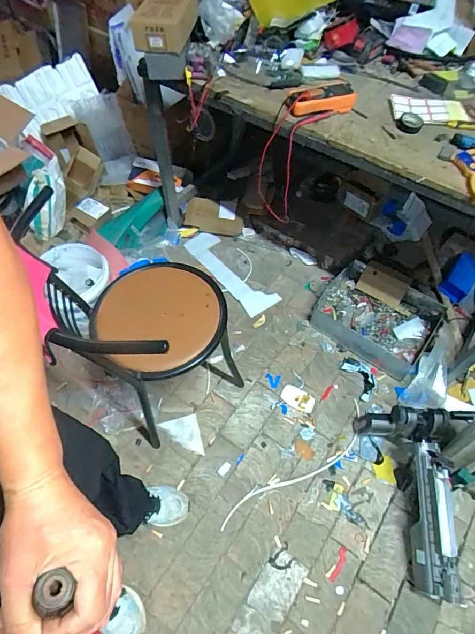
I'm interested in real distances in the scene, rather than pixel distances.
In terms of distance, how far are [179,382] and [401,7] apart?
1.38 meters

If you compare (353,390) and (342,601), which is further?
(353,390)

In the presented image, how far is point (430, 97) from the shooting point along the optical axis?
1.06 metres

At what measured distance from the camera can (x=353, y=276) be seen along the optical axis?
1.55 m

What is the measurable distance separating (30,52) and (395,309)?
2.17m

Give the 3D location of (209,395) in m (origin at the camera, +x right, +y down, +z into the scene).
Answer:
(-0.099, 0.277, 1.349)

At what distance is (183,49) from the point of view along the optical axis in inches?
42.62

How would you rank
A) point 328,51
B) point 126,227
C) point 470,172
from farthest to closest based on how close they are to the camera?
point 126,227
point 328,51
point 470,172

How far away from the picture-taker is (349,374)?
4.519ft

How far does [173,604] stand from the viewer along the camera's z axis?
1.03 meters

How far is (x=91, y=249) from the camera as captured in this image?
1.43 m

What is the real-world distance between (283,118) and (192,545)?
122.4cm

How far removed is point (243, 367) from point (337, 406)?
1.173 ft

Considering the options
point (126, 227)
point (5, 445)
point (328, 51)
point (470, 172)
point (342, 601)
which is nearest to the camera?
point (5, 445)

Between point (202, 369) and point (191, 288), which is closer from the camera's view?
point (191, 288)

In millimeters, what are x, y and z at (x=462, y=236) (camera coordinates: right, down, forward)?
(912, -326, 1550)

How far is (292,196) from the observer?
177.6 centimetres

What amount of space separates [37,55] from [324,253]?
5.929 ft

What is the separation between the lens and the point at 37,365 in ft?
1.11

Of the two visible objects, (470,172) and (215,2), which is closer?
(470,172)

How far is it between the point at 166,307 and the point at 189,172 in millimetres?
900

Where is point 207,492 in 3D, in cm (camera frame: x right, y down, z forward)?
(-9.3, 54.1, 117.8)

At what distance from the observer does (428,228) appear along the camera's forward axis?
5.222ft
